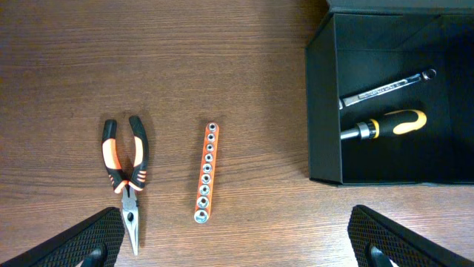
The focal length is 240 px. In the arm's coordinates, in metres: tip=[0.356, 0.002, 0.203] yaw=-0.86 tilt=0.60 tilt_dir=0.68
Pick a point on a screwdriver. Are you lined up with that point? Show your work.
Screwdriver: at (401, 122)
Where the gripper would land, going straight down: (233, 184)
Error right in the picture ≈ 0.204 m
Error up in the picture ≈ 0.076 m
Picture right, in the arm's axes = (cos(yaw), sin(yaw)) = (cos(-0.86), sin(-0.86)) = (0.652, -0.758)
Picture up, in the arm's axes = (-sin(yaw), cos(yaw)) = (0.758, 0.652)
Move = error right * picture right + error up * picture up = 0.204 * (0.652, -0.758) + 0.076 * (0.758, 0.652) = (0.191, -0.105) m
New position = tip + move = (0.356, 0.002) + (0.191, -0.105) = (0.547, -0.103) m
Distance to move = sqrt(0.191^2 + (-0.105)^2) = 0.218 m
Lined up (within 0.02 m)? 0.218 >= 0.02, so no
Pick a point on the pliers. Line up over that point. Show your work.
Pliers: at (124, 185)
Where the gripper would land, going straight down: (233, 184)
Error right in the picture ≈ -0.130 m
Error up in the picture ≈ 0.000 m
Picture right, in the arm's axes = (cos(yaw), sin(yaw)) = (cos(-0.86), sin(-0.86)) = (0.652, -0.758)
Picture up, in the arm's axes = (-sin(yaw), cos(yaw)) = (0.758, 0.652)
Move = error right * picture right + error up * picture up = -0.130 * (0.652, -0.758) + 0.000 * (0.758, 0.652) = (-0.085, 0.099) m
New position = tip + move = (0.356, 0.002) + (-0.085, 0.099) = (0.271, 0.101) m
Distance to move = sqrt((-0.085)^2 + 0.099^2) = 0.130 m
Lined up already (within 0.02 m)? 0.130 >= 0.02, so no
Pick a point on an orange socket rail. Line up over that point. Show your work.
Orange socket rail: at (211, 136)
Where the gripper would land, going straight down: (233, 184)
Error right in the picture ≈ -0.027 m
Error up in the picture ≈ 0.059 m
Picture right, in the arm's axes = (cos(yaw), sin(yaw)) = (cos(-0.86), sin(-0.86)) = (0.652, -0.758)
Picture up, in the arm's axes = (-sin(yaw), cos(yaw)) = (0.758, 0.652)
Move = error right * picture right + error up * picture up = -0.027 * (0.652, -0.758) + 0.059 * (0.758, 0.652) = (0.027, 0.059) m
New position = tip + move = (0.356, 0.002) + (0.027, 0.059) = (0.383, 0.061) m
Distance to move = sqrt(0.027^2 + 0.059^2) = 0.065 m
Lined up already (within 0.02 m)? 0.065 >= 0.02, so no
